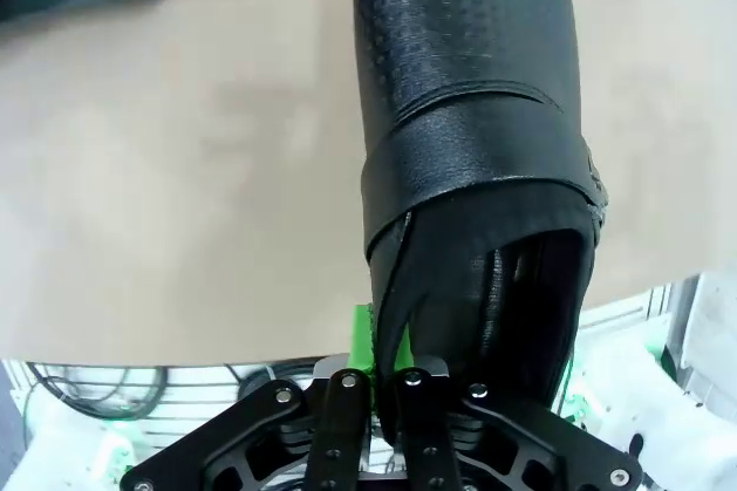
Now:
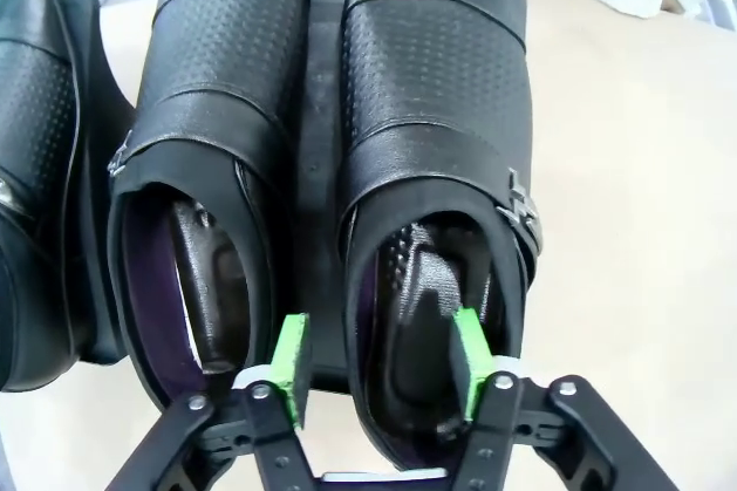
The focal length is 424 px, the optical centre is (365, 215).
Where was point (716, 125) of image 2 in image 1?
out of view
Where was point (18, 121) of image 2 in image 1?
out of view
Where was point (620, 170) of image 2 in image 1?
out of view
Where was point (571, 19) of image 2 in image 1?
out of view
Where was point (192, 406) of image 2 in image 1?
on the gripper
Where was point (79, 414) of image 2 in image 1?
out of view
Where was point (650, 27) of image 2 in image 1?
out of view
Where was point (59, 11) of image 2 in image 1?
out of view
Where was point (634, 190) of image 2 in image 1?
out of view
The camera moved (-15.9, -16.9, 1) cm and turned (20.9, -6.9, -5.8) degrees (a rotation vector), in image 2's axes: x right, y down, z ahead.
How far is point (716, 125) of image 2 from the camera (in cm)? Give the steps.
In image 1: out of view, so can't triangulate
Depth: about 31.2 cm
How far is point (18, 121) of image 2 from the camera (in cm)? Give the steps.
In image 1: out of view, so can't triangulate
Depth: about 16.8 cm
